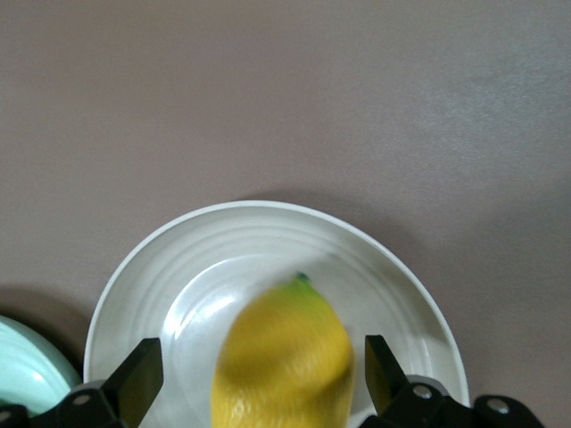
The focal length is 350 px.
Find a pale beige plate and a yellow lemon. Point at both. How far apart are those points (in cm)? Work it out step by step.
Pale beige plate: pixel (235, 261), depth ≈ 18.4 cm
Yellow lemon: pixel (284, 358), depth ≈ 14.0 cm
Difference in the image plane ≈ 4.3 cm
Depth difference = 18.4 − 14.0 = 4.4 cm
Distance = √(difference in the image plane² + depth difference²) = √(4.3² + 4.4²) = 6.2 cm
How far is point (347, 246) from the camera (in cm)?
16.8
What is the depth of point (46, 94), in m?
0.22
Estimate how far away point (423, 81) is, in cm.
17.4
